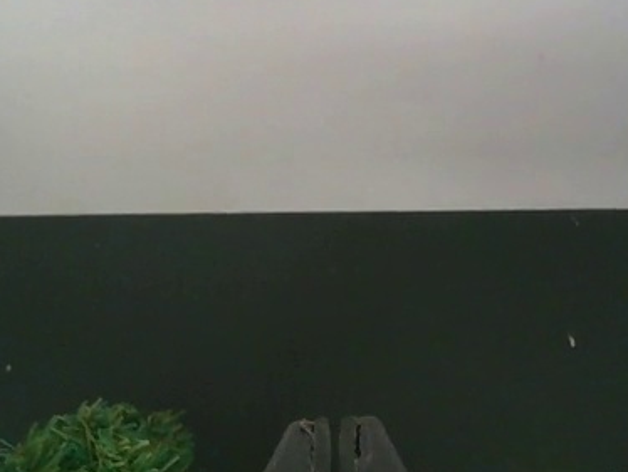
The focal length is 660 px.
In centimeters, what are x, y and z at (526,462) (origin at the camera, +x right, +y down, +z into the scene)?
(16.2, 17.3, 50.1)

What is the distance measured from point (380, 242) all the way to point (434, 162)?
97mm

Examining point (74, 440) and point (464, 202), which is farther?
point (464, 202)

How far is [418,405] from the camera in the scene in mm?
542

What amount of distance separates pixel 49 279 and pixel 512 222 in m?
0.47

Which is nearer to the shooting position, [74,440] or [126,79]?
[74,440]

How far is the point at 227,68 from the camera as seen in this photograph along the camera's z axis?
1.782ft

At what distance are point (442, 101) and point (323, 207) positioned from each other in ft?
0.60

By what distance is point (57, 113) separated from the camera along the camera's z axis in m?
0.61

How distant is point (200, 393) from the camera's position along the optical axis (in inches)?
22.86

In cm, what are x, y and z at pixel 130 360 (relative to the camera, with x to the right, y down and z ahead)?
(-17.1, 11.5, 61.2)

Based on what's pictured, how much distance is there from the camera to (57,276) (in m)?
0.69

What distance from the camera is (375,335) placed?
1.926 feet

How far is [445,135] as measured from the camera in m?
0.58

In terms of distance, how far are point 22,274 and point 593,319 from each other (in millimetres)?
565

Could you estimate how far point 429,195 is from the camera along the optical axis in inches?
25.30

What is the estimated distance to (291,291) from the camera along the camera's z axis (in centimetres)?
62.9

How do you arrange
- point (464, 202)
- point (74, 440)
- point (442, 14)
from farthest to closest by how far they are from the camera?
1. point (464, 202)
2. point (442, 14)
3. point (74, 440)

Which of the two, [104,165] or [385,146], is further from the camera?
[104,165]

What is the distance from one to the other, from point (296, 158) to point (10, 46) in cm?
26.6

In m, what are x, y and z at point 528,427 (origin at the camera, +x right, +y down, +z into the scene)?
(0.168, 0.150, 0.516)

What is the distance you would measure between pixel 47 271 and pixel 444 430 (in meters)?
0.44

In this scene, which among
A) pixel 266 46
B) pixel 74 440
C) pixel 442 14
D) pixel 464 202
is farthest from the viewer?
pixel 464 202
